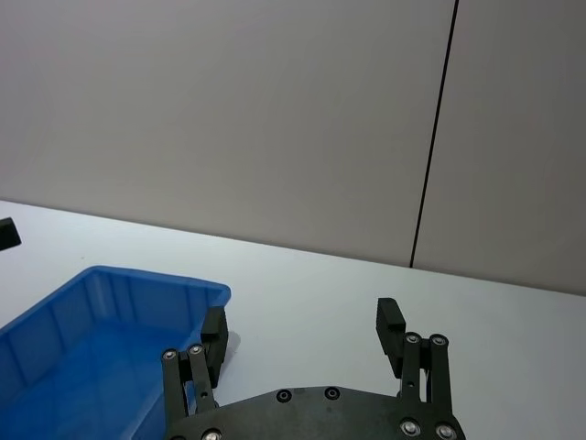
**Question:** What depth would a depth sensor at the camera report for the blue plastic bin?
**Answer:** 0.371 meters

